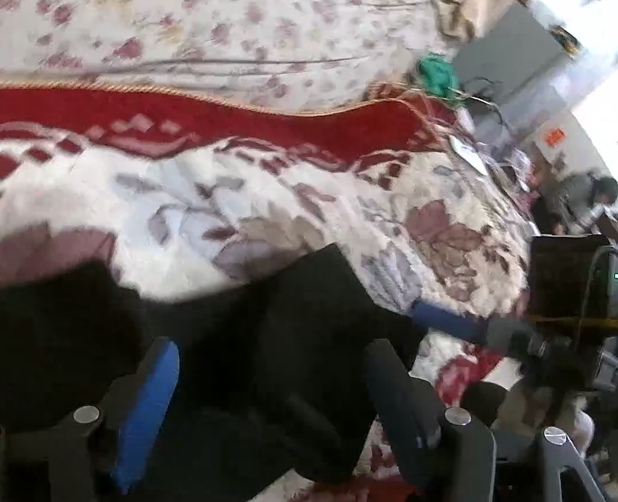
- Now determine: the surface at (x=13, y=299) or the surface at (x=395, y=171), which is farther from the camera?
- the surface at (x=395, y=171)
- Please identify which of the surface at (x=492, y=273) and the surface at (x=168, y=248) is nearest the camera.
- the surface at (x=168, y=248)
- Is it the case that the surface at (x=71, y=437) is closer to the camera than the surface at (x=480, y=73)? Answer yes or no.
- yes
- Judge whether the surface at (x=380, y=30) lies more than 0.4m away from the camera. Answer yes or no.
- yes
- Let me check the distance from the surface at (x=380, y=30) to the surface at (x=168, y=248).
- 0.61m
